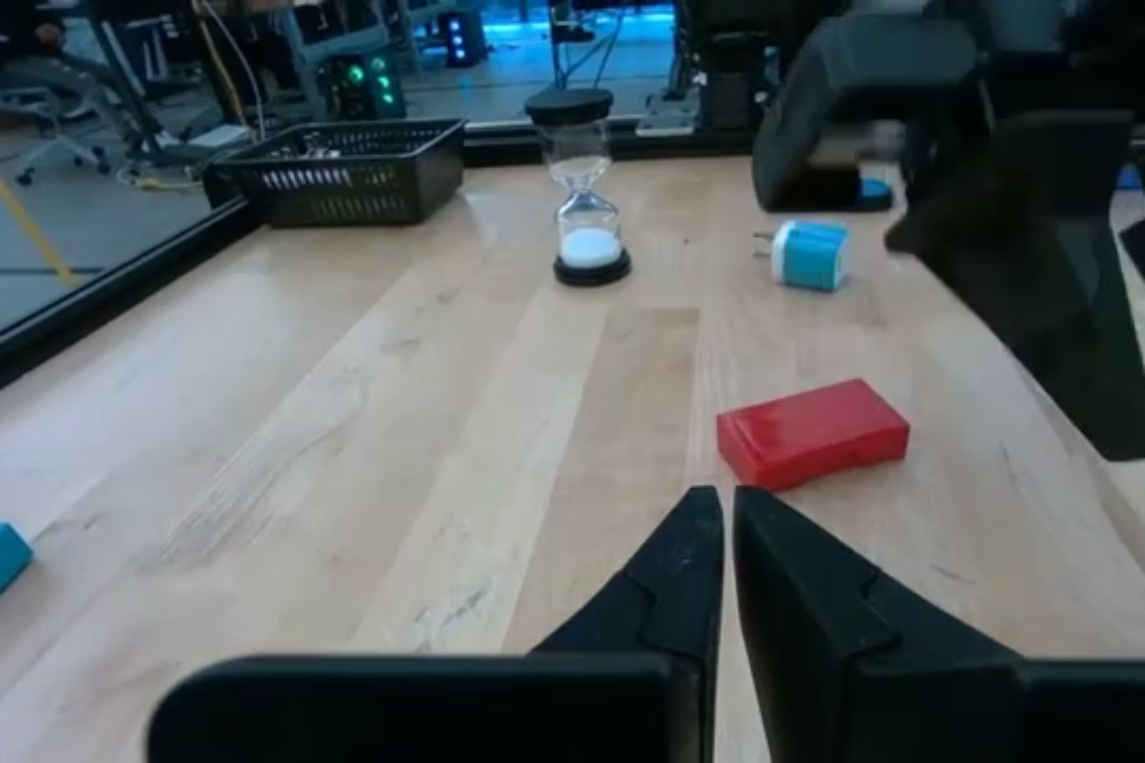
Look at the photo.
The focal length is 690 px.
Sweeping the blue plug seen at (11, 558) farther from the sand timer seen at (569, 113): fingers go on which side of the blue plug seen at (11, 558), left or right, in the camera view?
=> right
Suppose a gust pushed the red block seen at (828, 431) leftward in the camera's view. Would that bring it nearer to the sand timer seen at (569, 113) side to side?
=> yes
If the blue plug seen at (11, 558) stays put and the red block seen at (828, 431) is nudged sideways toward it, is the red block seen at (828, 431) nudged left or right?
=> left
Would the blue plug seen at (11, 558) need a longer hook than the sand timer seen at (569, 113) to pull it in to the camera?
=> no
